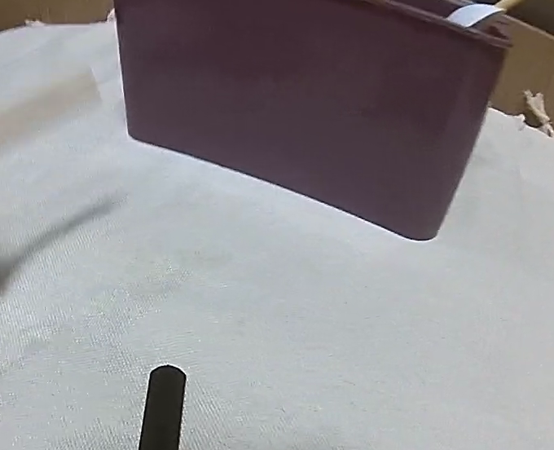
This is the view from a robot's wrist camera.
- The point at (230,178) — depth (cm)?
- 25.3 cm.
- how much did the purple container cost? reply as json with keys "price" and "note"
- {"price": null, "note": "can't tell the price from the photo"}
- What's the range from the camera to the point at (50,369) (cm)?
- 15.2 cm.
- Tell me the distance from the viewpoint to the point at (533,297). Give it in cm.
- 22.4 cm.
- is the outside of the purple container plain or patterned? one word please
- plain
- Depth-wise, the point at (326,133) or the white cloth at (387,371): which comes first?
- The white cloth at (387,371).
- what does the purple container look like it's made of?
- it looks like it's made of plastic.
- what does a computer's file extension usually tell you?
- it usually tells you what type of file it is, like .txt for plain text.
